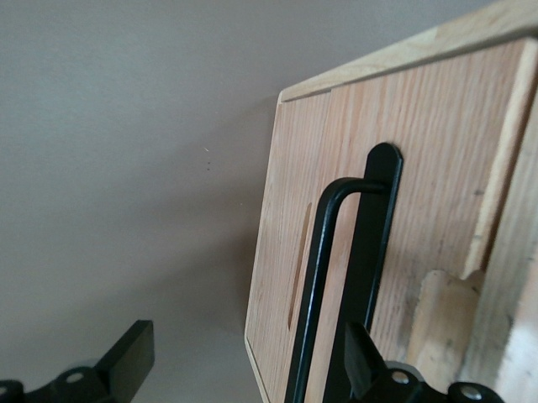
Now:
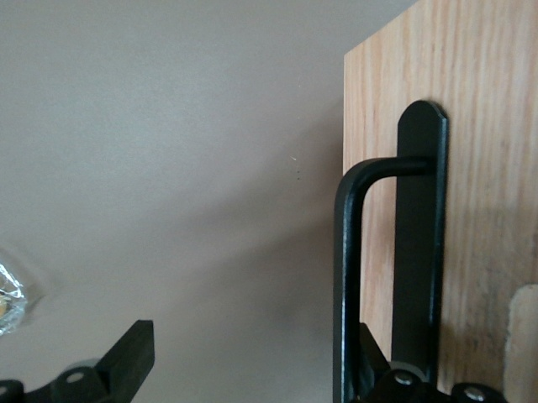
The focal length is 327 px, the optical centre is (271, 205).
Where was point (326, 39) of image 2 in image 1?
[251, 45]
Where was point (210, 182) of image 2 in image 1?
[119, 158]
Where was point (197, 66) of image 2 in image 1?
[120, 42]
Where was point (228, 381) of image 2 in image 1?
hidden
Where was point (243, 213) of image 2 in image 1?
[149, 193]
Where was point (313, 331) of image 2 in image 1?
[203, 313]
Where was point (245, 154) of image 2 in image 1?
[158, 137]
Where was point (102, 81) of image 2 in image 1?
[11, 32]
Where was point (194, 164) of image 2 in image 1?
[104, 138]
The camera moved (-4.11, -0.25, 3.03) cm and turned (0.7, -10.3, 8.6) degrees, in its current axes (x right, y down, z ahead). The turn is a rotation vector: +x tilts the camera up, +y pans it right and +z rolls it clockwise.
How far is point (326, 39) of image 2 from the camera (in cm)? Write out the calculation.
Match in image 1: (251, 45)
Lens distortion: small
Without the rotation = (251, 45) rotated by (-0.7, 10.3, -8.6) degrees = (286, 50)
Parallax in x = 286 − 326 = -40 px
Pixels from centre = 286 − 271 = 15 px
Depth = (focal length × move right − pixels from centre × move ahead) ÷ parallax = (327 × (-4.11) − 15 × 3.03) ÷ (-40) = (-1343.97 − 45.45) ÷ (-40) = -1389.42 ÷ (-40) = 34.7 cm
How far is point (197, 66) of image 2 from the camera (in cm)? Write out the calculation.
Match in image 1: (120, 42)
Lens distortion: small
Without the rotation = (120, 42) rotated by (-0.7, 10.3, -8.6) degrees = (167, 76)
Parallax in x = 167 − 197 = -30 px
Pixels from centre = 167 − 271 = -104 px
Depth = (focal length × move right − pixels from centre × move ahead) ÷ parallax = (327 × (-4.11) − (-104) × 3.03) ÷ (-30) = (-1343.97 − (-315.12)) ÷ (-30) = -1028.85 ÷ (-30) = 34.3 cm
